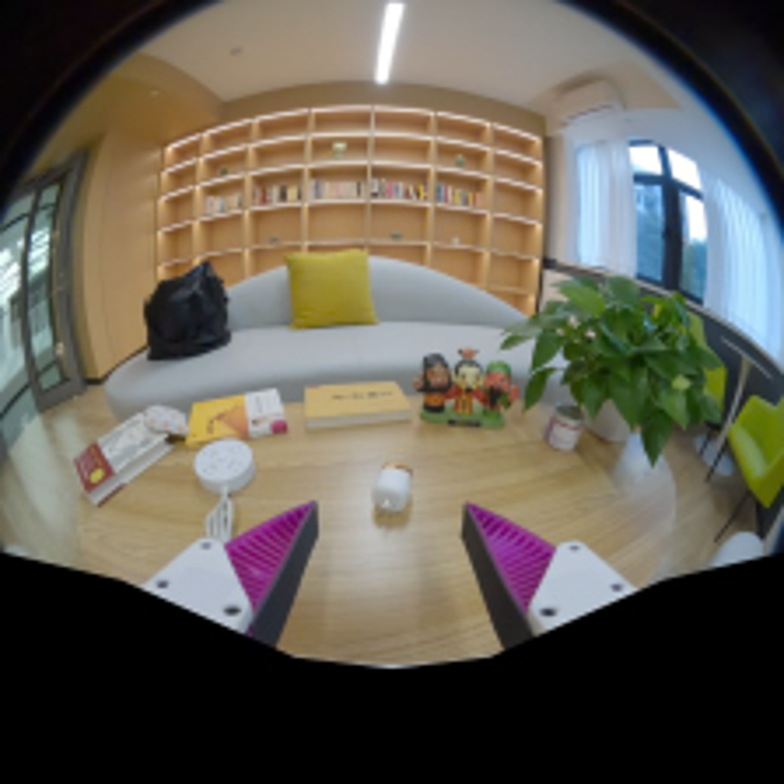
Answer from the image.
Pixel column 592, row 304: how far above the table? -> Relative to the table, the height of pixel column 592, row 304 is 0.271 meters.
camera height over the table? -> The camera is 0.319 meters above the table.
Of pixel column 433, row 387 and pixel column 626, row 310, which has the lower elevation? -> The one that's lower is pixel column 433, row 387.
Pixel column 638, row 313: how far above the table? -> Pixel column 638, row 313 is 0.273 meters above the table.
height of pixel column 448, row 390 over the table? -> Pixel column 448, row 390 is 0.053 meters above the table.
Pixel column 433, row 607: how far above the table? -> Relative to the table, the height of pixel column 433, row 607 is 0.000 meters.
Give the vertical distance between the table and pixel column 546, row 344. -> Relative to the table, the height of pixel column 546, row 344 is 0.183 meters.
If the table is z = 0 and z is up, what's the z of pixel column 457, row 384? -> Measured up from the table, pixel column 457, row 384 is at 0.068 meters.
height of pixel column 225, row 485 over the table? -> Measured up from the table, pixel column 225, row 485 is at 0.020 meters.
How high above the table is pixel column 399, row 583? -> Relative to the table, the height of pixel column 399, row 583 is 0.000 meters.
